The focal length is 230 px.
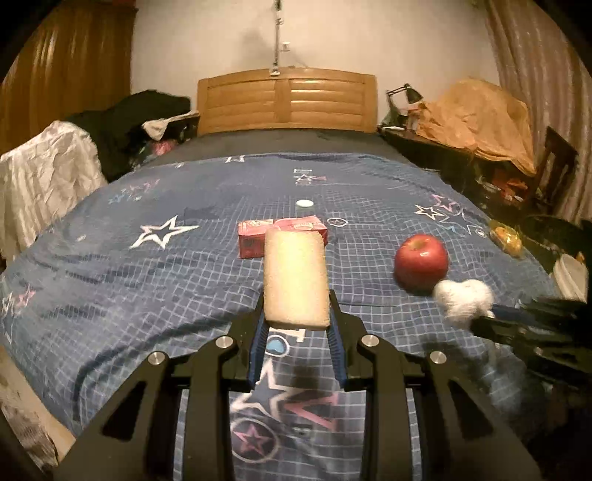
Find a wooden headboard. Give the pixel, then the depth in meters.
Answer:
[287,100], 1.559 meters

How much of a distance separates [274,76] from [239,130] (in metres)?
0.547

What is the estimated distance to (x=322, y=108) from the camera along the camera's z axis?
1.579 m

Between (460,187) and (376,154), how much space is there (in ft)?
2.209

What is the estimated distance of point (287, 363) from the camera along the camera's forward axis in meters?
0.191

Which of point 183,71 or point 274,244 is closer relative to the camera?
point 274,244

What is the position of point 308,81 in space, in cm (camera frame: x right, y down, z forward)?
(7.4, -130.1, 147.9)

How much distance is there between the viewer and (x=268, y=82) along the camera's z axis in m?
1.488

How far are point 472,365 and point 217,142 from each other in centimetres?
156.5

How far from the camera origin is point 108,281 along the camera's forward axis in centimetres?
26.4

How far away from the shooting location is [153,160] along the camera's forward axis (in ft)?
3.605

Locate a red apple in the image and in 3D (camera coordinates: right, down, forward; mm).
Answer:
(421, 261), at (151, 21, 253)

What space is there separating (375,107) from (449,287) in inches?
73.73

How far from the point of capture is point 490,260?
0.982ft

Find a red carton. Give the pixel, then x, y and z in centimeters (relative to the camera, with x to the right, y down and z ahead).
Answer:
(252, 239), at (-6.6, -0.7, 31.5)

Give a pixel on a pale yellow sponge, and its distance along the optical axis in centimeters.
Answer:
(295, 274), 11.2 centimeters

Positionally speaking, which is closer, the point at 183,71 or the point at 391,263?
the point at 391,263

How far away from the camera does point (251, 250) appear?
32.0 cm

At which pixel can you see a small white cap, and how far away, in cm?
(304, 202), 50.3 cm

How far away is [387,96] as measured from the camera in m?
1.519

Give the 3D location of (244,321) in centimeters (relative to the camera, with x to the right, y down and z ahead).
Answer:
(-2.4, 3.4, 9.5)

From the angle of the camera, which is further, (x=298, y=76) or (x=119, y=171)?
(x=298, y=76)
